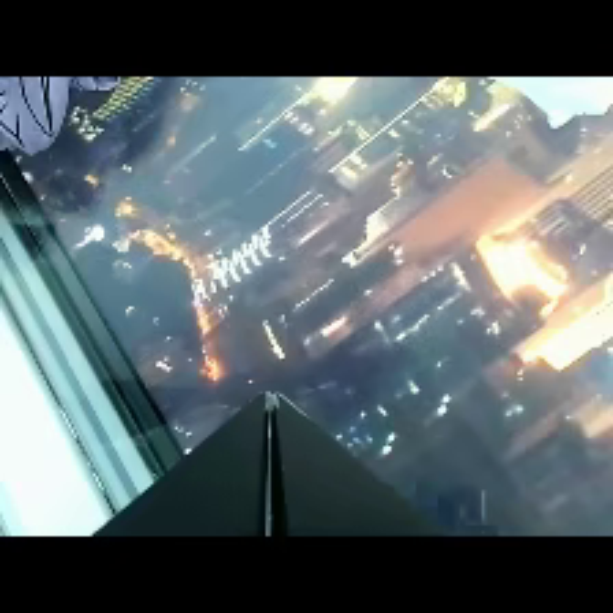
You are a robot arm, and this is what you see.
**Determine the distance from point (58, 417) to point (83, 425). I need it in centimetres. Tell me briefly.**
The direct distance between point (58, 417) and point (83, 425) works out to 2.1 cm.

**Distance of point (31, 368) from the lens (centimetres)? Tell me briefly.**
In this image, the depth of point (31, 368) is roughly 51.8 cm.

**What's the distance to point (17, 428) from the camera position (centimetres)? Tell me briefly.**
From where the picture was taken, point (17, 428) is about 49.8 cm away.

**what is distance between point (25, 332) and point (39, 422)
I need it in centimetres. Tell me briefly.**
The vector from point (25, 332) to point (39, 422) has a length of 8.7 cm.

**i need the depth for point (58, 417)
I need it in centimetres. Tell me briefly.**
Point (58, 417) sits 50.3 cm from the camera.

